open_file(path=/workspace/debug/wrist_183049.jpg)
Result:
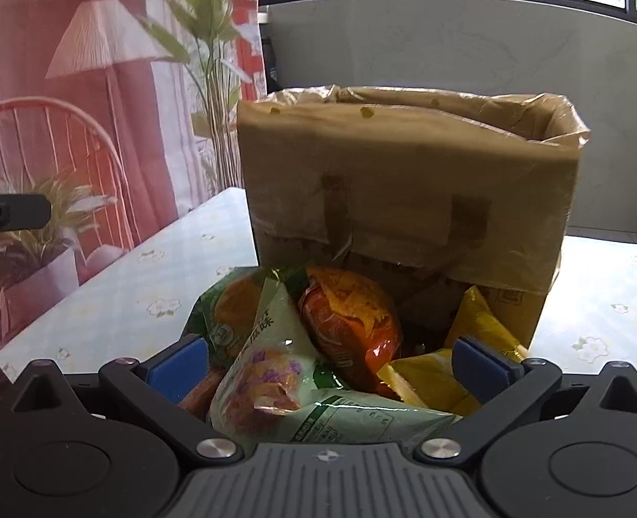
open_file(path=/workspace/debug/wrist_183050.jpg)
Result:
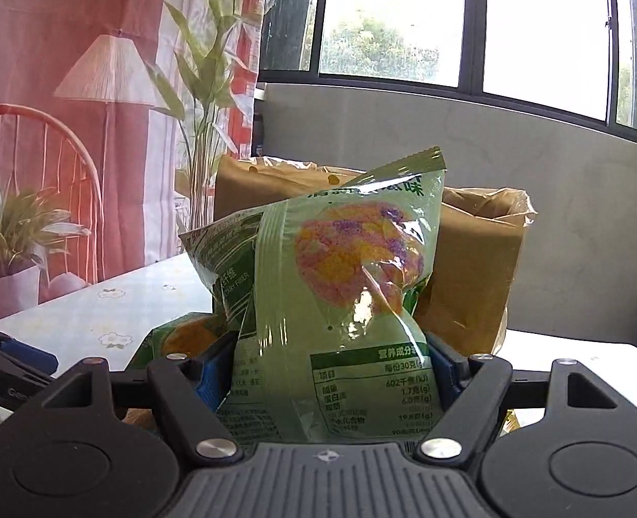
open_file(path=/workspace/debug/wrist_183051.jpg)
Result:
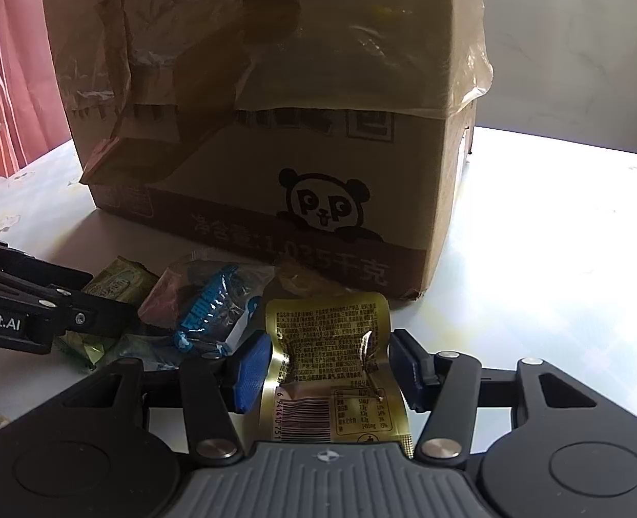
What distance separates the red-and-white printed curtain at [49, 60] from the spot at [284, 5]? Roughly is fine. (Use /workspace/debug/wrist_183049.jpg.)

around 1.28 m

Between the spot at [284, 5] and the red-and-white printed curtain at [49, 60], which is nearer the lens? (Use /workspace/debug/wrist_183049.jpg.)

the red-and-white printed curtain at [49, 60]

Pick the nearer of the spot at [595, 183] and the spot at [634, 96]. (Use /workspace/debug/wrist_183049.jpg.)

the spot at [634, 96]

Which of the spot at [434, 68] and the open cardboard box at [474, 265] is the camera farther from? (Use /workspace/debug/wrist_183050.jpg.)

the spot at [434, 68]

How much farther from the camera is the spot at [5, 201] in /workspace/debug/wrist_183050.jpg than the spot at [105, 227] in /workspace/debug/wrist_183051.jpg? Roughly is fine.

0.14 m

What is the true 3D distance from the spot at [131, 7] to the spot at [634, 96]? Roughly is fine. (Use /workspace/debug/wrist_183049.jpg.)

around 1.78 m

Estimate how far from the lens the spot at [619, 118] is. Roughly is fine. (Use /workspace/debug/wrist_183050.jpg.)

around 1.31 m

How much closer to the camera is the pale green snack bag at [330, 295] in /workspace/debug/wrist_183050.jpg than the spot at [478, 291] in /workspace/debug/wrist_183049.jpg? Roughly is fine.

0.17 m

